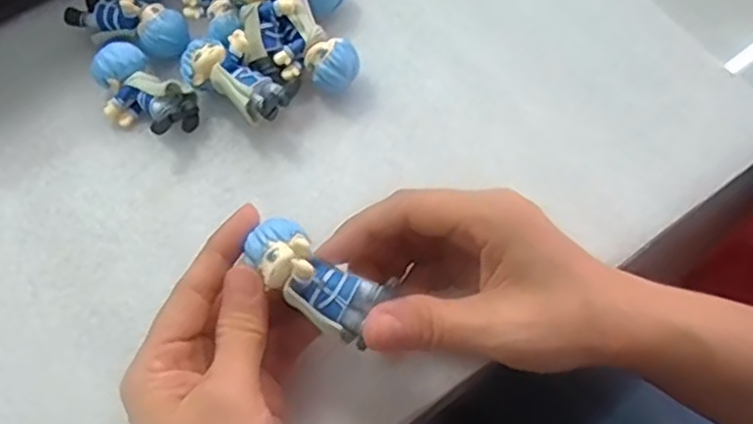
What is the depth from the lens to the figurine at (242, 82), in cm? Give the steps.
Edges: (205, 38), (268, 120)
Actual span across the view ~ 5.4 cm
Span in the image = sqrt((268 - 205)**2 + (120 - 38)**2) = 103 px
Focal length ~ 680 px
Distance from the camera = focal length * actual span / span in the image = 680 * 5.4 / 103 = 35.7 cm
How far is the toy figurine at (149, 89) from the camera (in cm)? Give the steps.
Edges: (93, 56), (192, 131)
Actual span across the view ~ 6.5 cm
Span in the image = sqrt((192 - 93)**2 + (131 - 56)**2) = 124 px
Distance from the camera = focal length * actual span / span in the image = 680 * 6.5 / 124 = 35.6 cm
